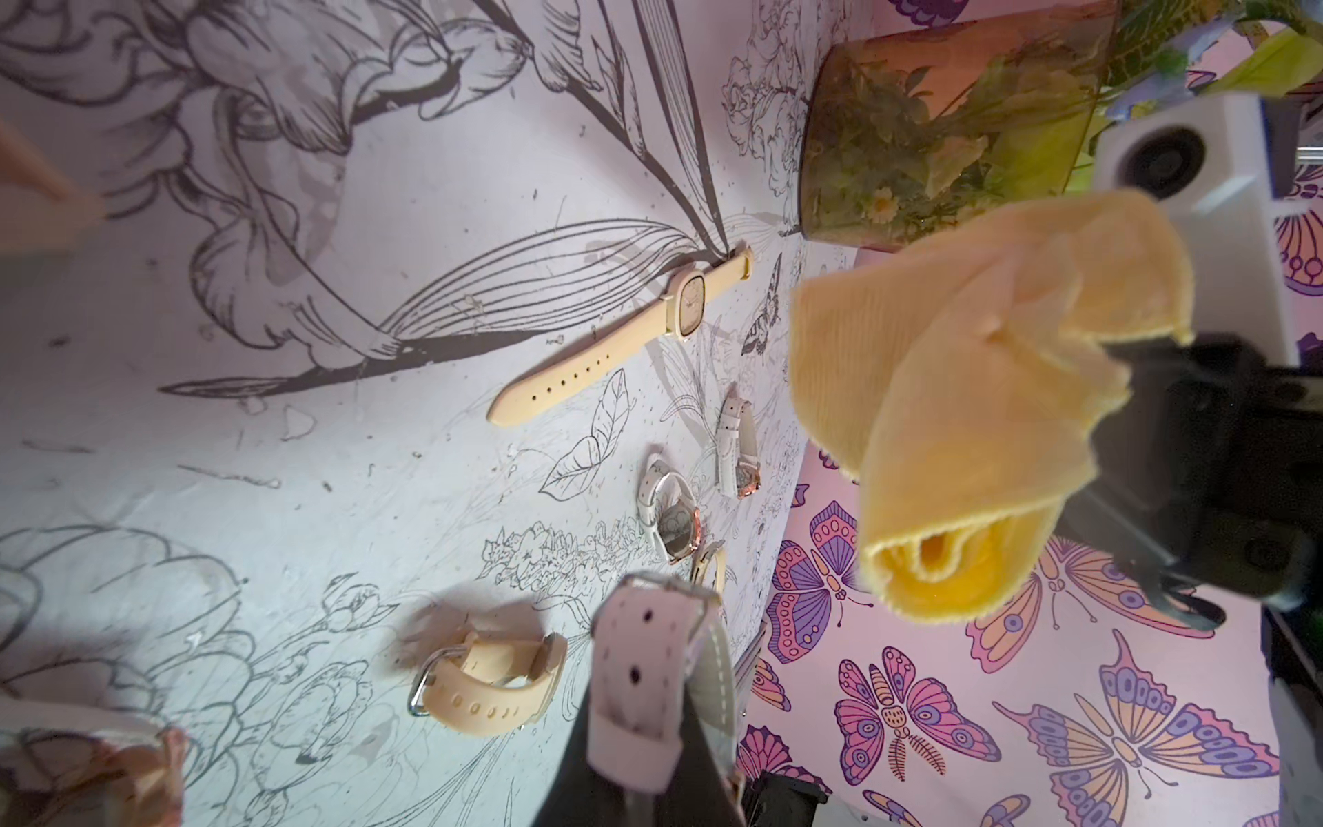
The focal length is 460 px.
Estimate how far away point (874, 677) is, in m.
0.701
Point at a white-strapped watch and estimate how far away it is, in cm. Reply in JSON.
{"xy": [737, 432], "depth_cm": 34.1}
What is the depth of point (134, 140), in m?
0.076
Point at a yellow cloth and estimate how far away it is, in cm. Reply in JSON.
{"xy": [958, 383], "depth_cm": 11.5}
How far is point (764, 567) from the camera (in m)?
0.651
